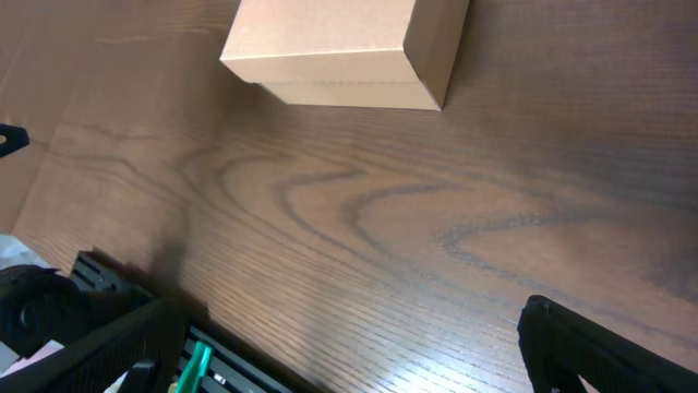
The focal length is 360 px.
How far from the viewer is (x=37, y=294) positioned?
0.325m

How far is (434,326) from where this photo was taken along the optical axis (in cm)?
27.9

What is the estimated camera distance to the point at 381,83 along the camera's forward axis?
0.301 m

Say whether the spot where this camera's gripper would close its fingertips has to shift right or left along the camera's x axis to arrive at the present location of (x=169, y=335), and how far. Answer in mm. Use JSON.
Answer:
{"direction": "left", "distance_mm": 46}

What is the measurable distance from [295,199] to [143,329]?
0.304 m

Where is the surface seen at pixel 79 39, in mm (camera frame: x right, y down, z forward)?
(-621, -360, 816)

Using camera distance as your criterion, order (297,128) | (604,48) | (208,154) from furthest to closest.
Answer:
1. (208,154)
2. (297,128)
3. (604,48)

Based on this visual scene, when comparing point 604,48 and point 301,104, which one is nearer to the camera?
point 604,48

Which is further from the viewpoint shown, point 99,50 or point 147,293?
point 99,50

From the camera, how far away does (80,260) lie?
539mm

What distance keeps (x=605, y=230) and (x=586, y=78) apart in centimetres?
11.9

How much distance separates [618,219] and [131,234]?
58.4cm

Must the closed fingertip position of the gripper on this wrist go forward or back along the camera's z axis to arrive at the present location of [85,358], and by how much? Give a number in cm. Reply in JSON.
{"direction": "back", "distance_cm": 2.9}

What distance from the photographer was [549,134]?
27.3 centimetres

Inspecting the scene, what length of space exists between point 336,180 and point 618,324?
0.821ft

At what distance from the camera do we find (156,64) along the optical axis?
0.618m

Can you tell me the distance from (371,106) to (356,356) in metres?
0.237

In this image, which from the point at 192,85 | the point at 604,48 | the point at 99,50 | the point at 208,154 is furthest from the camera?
the point at 99,50

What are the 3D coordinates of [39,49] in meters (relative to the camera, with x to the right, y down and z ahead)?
(-0.681, -0.323, 0.781)

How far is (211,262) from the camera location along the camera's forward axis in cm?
42.5

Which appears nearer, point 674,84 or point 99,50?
point 674,84

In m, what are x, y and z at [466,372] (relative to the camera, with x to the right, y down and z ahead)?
(0.089, 0.132, 0.260)

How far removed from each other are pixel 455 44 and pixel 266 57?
0.170 metres

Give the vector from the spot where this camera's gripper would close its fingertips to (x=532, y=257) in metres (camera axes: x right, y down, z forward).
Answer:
(0.137, 0.011, 0.163)

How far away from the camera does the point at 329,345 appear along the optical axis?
32.0 centimetres

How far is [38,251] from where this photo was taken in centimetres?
66.8

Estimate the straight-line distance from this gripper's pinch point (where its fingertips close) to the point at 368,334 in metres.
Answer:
0.228
